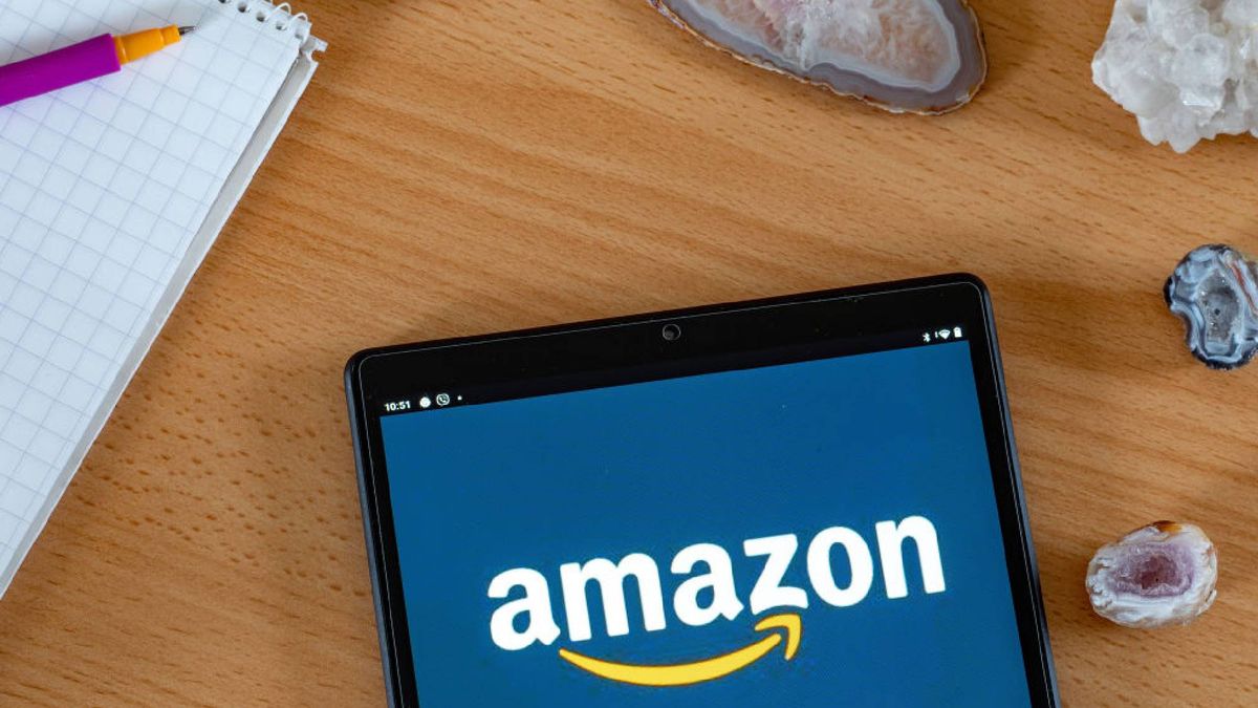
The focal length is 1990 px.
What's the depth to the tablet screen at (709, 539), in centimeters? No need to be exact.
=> That's 44 cm.
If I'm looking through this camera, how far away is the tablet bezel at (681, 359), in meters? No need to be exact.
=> Maybe 0.44 m.
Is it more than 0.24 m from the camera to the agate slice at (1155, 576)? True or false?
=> true
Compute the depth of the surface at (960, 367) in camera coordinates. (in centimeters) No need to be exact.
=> 45 cm or so.
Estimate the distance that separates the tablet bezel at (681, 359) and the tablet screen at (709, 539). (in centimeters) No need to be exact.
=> ~4 cm
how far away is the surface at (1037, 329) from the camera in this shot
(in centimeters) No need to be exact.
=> Somewhere near 46 cm.
